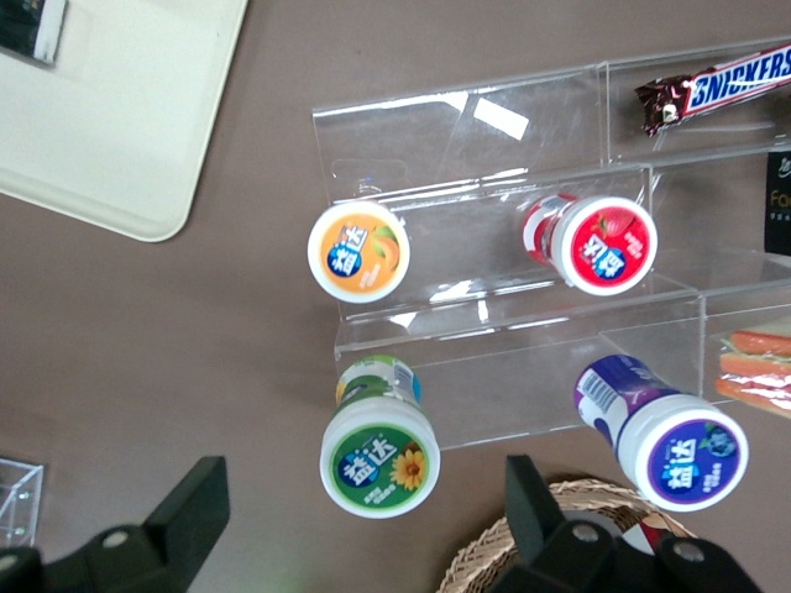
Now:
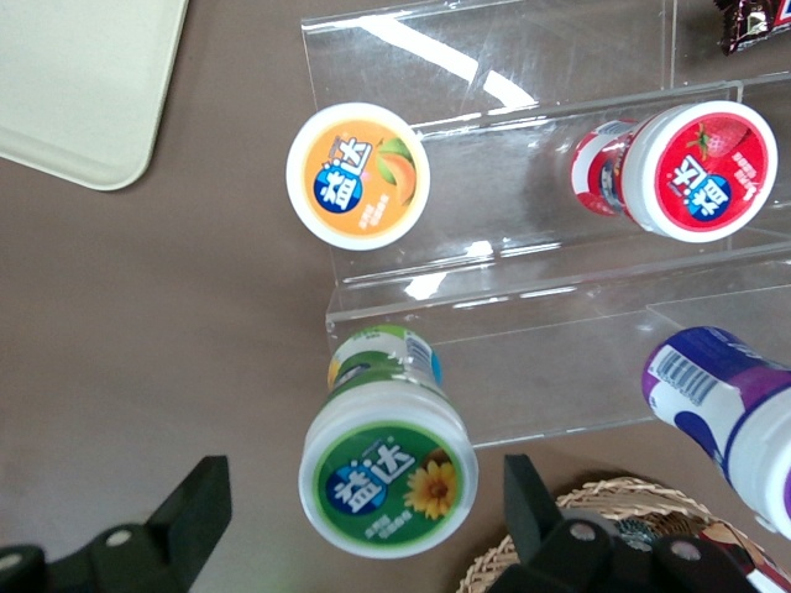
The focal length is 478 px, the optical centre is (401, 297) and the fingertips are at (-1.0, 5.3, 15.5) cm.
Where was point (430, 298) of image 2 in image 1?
[412, 334]
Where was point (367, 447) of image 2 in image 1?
[365, 441]
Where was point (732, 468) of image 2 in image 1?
[620, 457]
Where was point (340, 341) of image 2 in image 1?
[345, 367]
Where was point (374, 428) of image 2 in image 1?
[370, 428]
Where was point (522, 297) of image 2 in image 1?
[482, 333]
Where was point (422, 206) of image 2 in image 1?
[404, 272]
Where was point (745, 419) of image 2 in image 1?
[627, 422]
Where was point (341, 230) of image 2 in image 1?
[346, 289]
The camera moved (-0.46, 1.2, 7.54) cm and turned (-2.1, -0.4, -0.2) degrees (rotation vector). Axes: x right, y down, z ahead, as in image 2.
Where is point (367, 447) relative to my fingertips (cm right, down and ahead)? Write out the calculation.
Same point in image 1: (365, 441)
Lens distortion: small
Corrected for the turn = (365, 441) rotated by (2.1, 0.4, 0.2) degrees = (368, 422)
Parallax in y = 422 - 447 = -25 px
Pixels from centre = 422 - 297 = 125 px
Depth = (focal length × move down - pixels from centre × move ahead) / parallax = (478 × 1.2 - 125 × 7.54) / (-25) = (573.6 - 942.5) / (-25) = -368.9 / (-25) = 14.8 cm
Right of the camera = (x - centre x) × depth / focal length = (367 - 401) × 14.8 / 478 = -1.1 cm
Down from the camera = (y - centre y) × depth / focal length = (447 - 297) × 14.8 / 478 = 4.6 cm
From the fingertips = (right, down, depth) - fingertips = (-1.1, 4.6, 14.8) - (-1.0, 5.3, 15.5) = (-0.1, -0.7, -0.7) cm
Between the fingers? yes
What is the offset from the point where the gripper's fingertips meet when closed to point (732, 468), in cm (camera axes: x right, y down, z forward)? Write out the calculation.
Same point in image 1: (620, 457)
Lens distortion: small
Corrected for the turn = (620, 457) rotated by (2.1, 0.4, 0.2) degrees = (621, 439)
Parallax in x = 621 - 732 = -111 px
Pixels from centre = 621 - 401 = 220 px
Depth = (focal length × move right - pixels from centre × move ahead) / parallax = (478 × (-0.46) - 220 × 7.54) / (-111) = (-219.88 - 1658.8) / (-111) = -1878.68 / (-111) = 16.9 cm
Right of the camera ≈ 11.9 cm
Down from the camera ≈ 6.2 cm
From the fingertips = (right, down, depth) - fingertips = (11.9, 6.2, 16.9) - (-1.0, 5.3, 15.5) = (12.9, 0.9, 1.4) cm
Between the fingers? no
